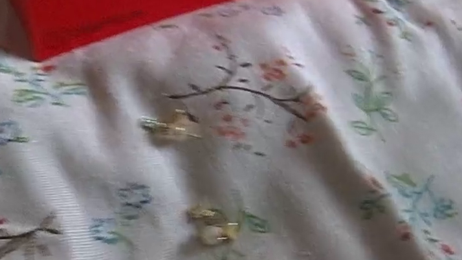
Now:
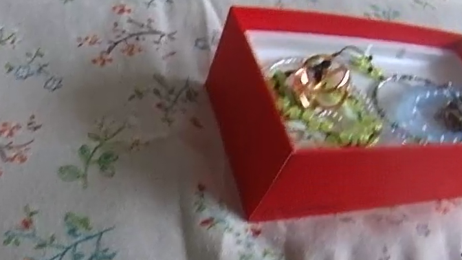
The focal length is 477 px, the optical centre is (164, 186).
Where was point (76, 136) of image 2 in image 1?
out of view
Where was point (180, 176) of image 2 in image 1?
out of view
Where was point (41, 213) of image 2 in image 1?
out of view
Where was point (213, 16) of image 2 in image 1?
out of view
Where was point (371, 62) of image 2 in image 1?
out of view
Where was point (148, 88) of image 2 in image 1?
out of view
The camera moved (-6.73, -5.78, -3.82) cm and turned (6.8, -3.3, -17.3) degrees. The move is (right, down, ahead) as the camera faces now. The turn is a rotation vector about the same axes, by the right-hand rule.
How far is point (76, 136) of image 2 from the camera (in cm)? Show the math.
In image 1: out of view, so can't triangulate
Depth ~ 23.1 cm
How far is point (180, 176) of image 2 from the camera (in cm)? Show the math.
In image 1: out of view, so can't triangulate
Depth ~ 22.5 cm
